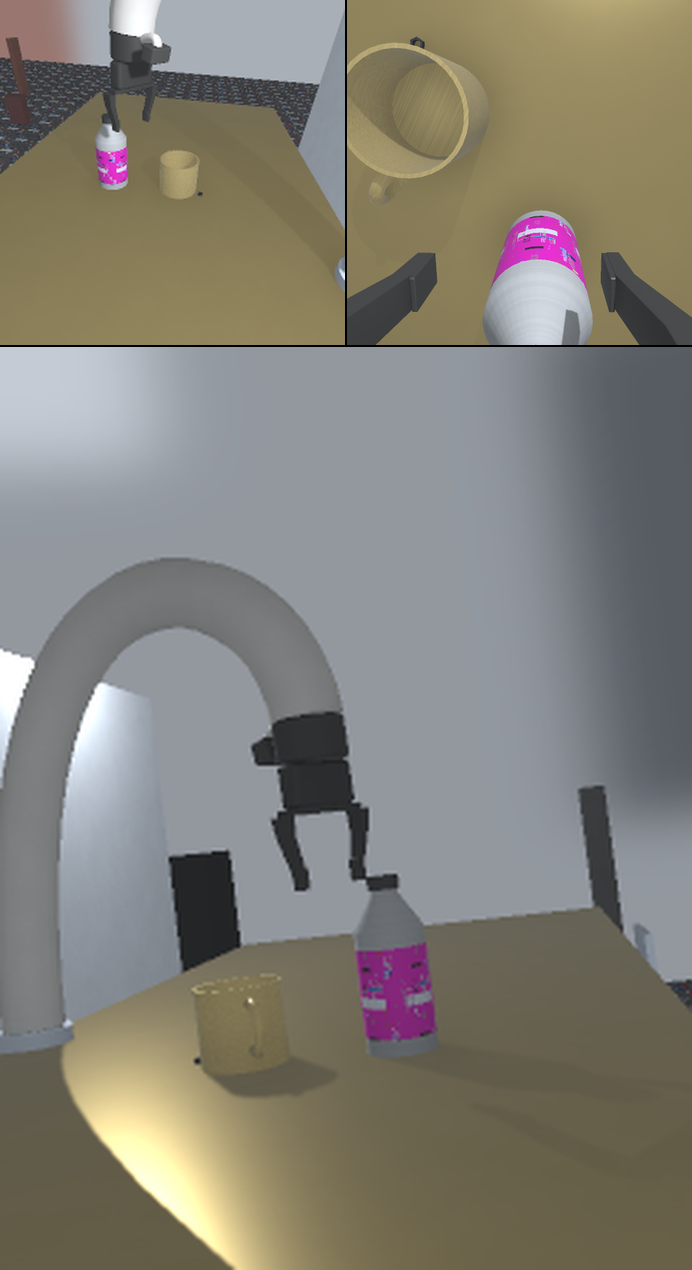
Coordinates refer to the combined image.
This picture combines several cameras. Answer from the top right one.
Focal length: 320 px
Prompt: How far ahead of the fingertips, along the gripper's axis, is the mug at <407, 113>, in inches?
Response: ~5.9 inches

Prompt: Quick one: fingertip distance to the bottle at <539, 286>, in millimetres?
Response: ~49 millimetres

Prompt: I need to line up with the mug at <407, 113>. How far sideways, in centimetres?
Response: 10.8 centimetres left

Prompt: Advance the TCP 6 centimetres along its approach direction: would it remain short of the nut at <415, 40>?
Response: Yes

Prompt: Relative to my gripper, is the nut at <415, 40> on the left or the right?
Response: Left

